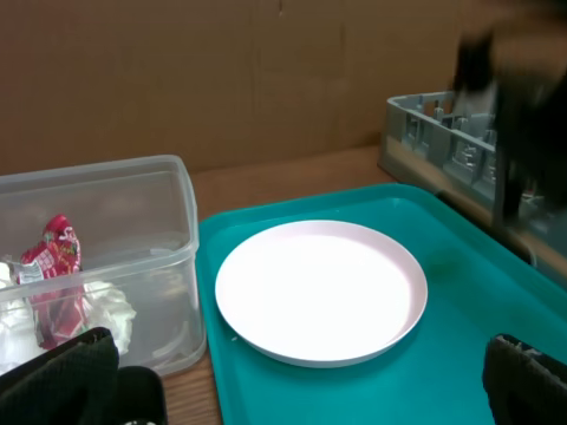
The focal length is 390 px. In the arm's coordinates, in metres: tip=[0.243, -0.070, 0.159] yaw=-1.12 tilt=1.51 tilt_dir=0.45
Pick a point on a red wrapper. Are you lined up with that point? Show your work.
Red wrapper: at (50, 260)
Spot straight below the gripper: below the image
Gap right in the image: about -0.220 m
Gap up in the image: about 0.202 m
Image right, in the arm's axes = (cos(yaw), sin(yaw)) = (cos(-1.12), sin(-1.12)) = (0.436, -0.900)
Image up, in the arm's axes = (-sin(yaw), cos(yaw)) = (0.900, 0.436)
Move = gap right * image right + gap up * image up = -0.220 * (0.436, -0.900) + 0.202 * (0.900, 0.436) = (0.086, 0.286) m
New position = tip + move = (0.243, -0.070) + (0.086, 0.286) = (0.329, 0.216) m
Length of the move = sqrt(0.086^2 + 0.286^2) = 0.299 m
Lined up (within 0.02 m)? 0.299 >= 0.02, so no
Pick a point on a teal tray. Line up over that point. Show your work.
Teal tray: at (417, 385)
Spot straight below the gripper: below the image
Gap right in the image: about 0.083 m
Gap up in the image: about 0.112 m
Image right, in the arm's axes = (cos(yaw), sin(yaw)) = (cos(-1.12), sin(-1.12)) = (0.436, -0.900)
Image up, in the arm's axes = (-sin(yaw), cos(yaw)) = (0.900, 0.436)
Move = gap right * image right + gap up * image up = 0.083 * (0.436, -0.900) + 0.112 * (0.900, 0.436) = (0.137, -0.026) m
New position = tip + move = (0.243, -0.070) + (0.137, -0.026) = (0.380, -0.096) m
Length of the move = sqrt(0.137^2 + (-0.026)^2) = 0.139 m
Lined up before the move (within 0.02 m)? 0.139 >= 0.02, so no
